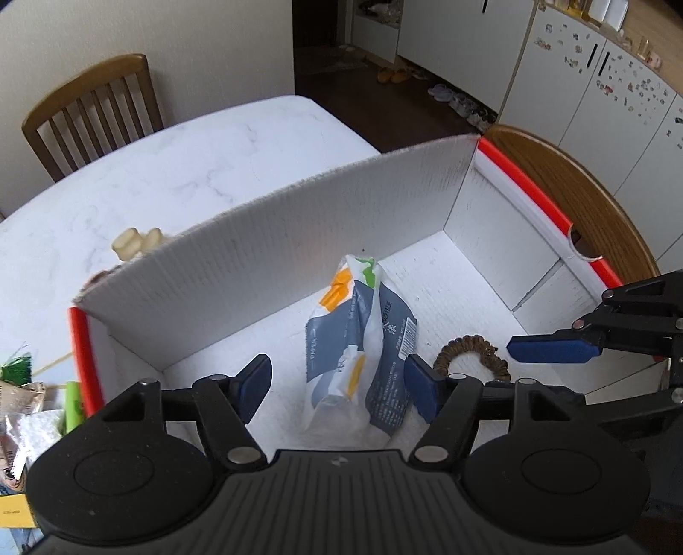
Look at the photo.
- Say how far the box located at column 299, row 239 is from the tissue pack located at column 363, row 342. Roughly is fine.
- 7 centimeters
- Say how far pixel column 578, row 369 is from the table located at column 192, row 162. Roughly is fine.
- 43 centimeters
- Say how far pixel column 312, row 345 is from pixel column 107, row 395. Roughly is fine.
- 12 centimeters
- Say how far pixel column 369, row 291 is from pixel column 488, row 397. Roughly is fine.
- 11 centimeters
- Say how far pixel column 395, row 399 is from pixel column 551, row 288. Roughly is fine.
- 13 centimeters
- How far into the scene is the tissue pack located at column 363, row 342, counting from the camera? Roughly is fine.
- 17 centimeters
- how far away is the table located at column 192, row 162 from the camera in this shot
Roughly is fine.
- 32 centimeters
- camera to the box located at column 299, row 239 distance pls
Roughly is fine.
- 19 centimeters
